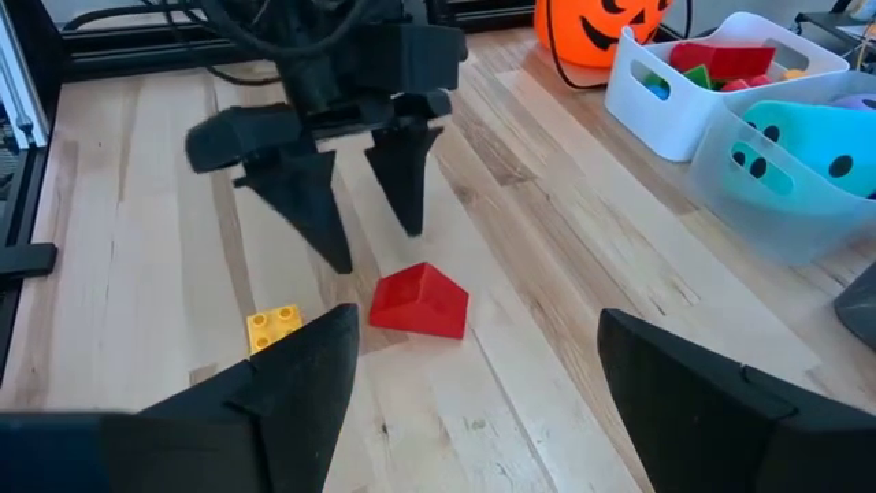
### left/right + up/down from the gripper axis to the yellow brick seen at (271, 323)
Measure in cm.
left 11.3 and down 8.3

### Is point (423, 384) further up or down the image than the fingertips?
down

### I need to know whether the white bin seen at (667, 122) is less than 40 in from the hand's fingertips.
yes

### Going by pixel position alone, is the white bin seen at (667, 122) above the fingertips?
yes

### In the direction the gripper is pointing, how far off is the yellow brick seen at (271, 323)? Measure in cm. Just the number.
14.1

